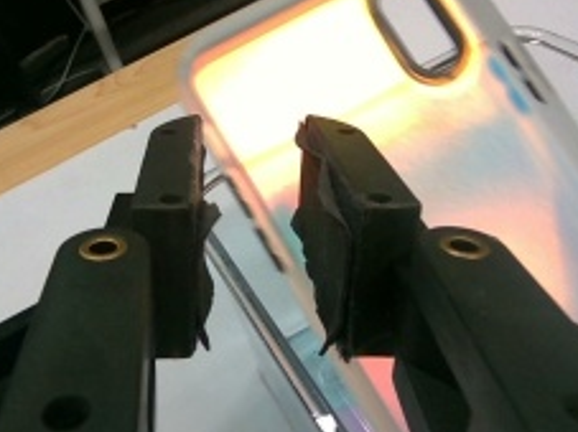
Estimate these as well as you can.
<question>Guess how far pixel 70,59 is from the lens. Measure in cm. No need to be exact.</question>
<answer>Close to 165 centimeters.</answer>
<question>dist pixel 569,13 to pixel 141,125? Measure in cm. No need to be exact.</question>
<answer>They're about 22 centimeters apart.</answer>
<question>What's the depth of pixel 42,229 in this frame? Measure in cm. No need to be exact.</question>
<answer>Roughly 23 centimeters from the viewpoint.</answer>
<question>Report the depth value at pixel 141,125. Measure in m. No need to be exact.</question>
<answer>It's about 0.28 meters away.</answer>
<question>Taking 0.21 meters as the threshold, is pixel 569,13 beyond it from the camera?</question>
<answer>Yes</answer>
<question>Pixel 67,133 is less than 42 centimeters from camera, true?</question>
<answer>Yes</answer>
